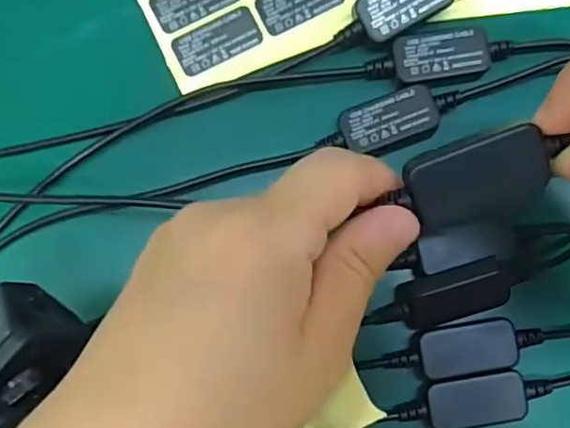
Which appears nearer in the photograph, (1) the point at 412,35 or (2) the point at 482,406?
(2) the point at 482,406

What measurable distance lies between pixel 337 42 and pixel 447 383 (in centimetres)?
15.6

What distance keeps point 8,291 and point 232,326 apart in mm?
91

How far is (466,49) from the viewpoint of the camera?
0.26 metres

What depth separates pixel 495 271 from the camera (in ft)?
0.78

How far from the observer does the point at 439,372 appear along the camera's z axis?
9.36 inches

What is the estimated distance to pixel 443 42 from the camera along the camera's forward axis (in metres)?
0.26

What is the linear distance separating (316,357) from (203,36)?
6.67 inches

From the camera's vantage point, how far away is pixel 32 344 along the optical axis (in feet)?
0.60

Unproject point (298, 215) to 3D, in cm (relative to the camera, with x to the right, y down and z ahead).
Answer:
(0.4, 0.1, 14.6)

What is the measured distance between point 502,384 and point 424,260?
0.06m

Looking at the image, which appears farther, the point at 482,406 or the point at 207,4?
the point at 207,4

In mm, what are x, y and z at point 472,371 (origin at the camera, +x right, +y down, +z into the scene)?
(81, 68, 238)

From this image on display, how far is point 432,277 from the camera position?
0.24 m

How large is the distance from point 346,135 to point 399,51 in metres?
0.04

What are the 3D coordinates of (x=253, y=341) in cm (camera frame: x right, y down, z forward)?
(-0.7, 3.2, 14.3)

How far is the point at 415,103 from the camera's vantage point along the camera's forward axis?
25.2cm

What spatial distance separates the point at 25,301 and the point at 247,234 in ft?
0.31

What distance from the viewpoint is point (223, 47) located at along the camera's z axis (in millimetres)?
266

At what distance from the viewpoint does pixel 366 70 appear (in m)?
0.26
